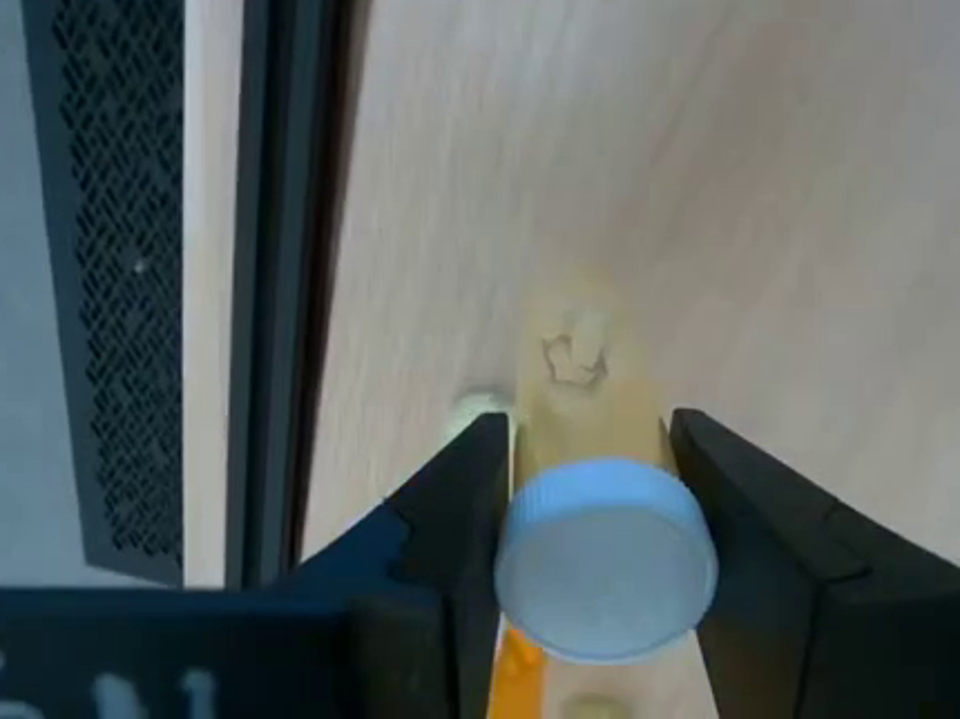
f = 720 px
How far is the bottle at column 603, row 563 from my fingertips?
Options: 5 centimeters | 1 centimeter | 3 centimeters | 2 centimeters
3 centimeters
